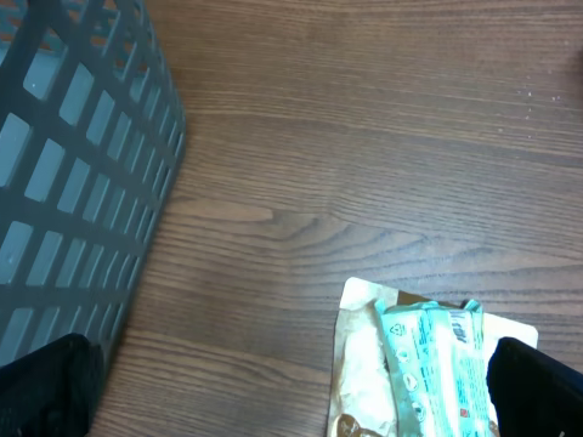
The estimated distance from the surface at <426, 369> to the surface at <340, 24> is 32.0 centimeters.
The surface at <220, 264> lies at roughly 34.2 centimeters from the camera.
Seen from the camera, the surface at <248, 132> lies at a depth of 36.8 centimeters.
The surface at <419, 58> sits 37.4 centimeters from the camera.
The camera is separated from the surface at <426, 369> by 27.6 centimeters.
The depth of the surface at <340, 24> is 38.8 centimeters.
